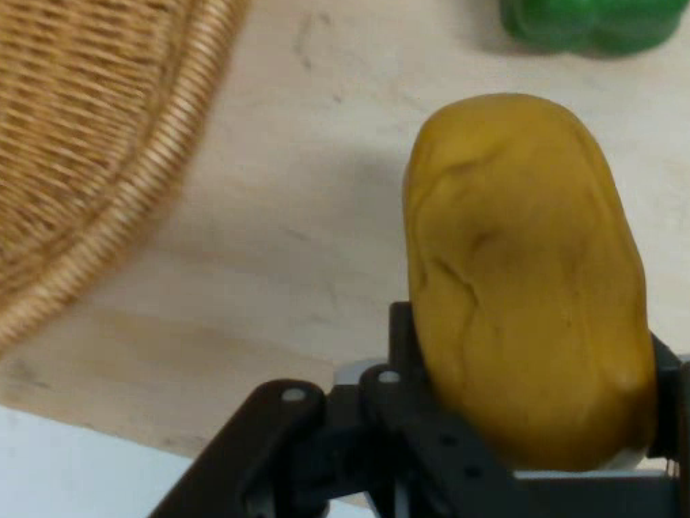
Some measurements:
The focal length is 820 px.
What is the distance between the camera and the wooden board at 309,237? (in centimeters) A rough figure will do. Spell it out.
twenty-nine centimetres
From the viewpoint of this shot, is pixel 338,481 under 30 centimetres away? Reply YES or NO.
YES
Is pixel 105,157 in front of pixel 633,437, as seen from the camera? Reply YES or NO.
NO
